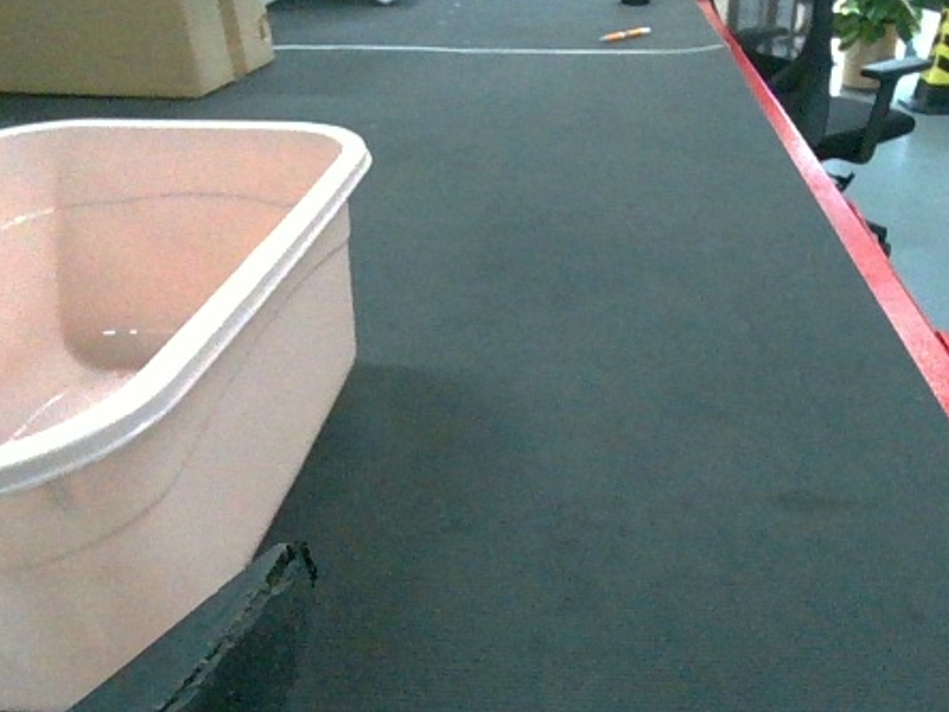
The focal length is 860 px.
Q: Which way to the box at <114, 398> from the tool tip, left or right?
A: left
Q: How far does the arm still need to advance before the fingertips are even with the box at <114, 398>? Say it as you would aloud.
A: fourteen centimetres
